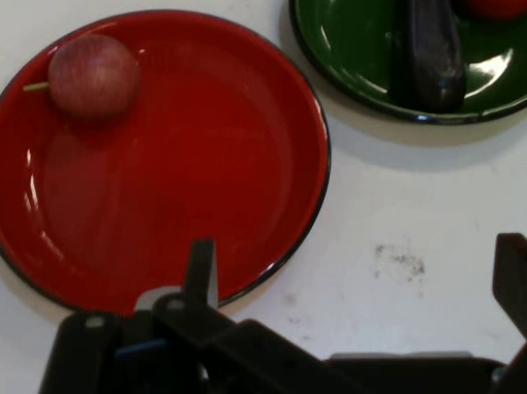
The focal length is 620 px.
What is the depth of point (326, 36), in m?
0.52
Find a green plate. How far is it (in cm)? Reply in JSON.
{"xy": [351, 13], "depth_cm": 53.8}
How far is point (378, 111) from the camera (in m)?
0.47
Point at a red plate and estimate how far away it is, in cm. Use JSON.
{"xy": [216, 188], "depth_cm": 45.8}
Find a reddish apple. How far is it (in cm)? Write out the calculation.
Location: (93, 76)
Opposite edges: (48, 77), (140, 77)
Span in pixels = 140 − 48 = 92 px
Actual span ≈ 6.6 cm
Depth = focal length × actual span / span in pixels = 620 × 6.6 / 92 = 44.5 cm
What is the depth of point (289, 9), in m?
0.51
